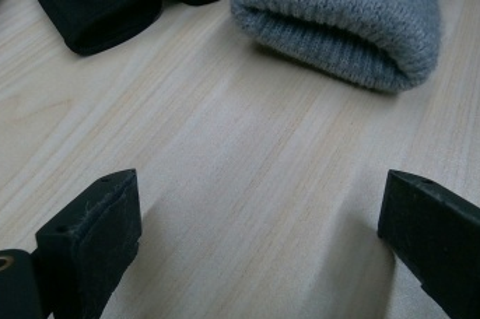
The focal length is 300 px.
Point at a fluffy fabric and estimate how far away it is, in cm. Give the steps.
Location: (368, 39)
Edges: (266, 46), (438, 46)
Apparent span = 438 - 266 = 172 px
Physical span: about 6.6 cm
Depth = focal length * physical span / apparent span = 300 * 6.6 / 172 = 11.5 cm
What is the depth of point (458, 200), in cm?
6.9
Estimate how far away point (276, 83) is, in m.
0.13
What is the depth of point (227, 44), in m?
0.14
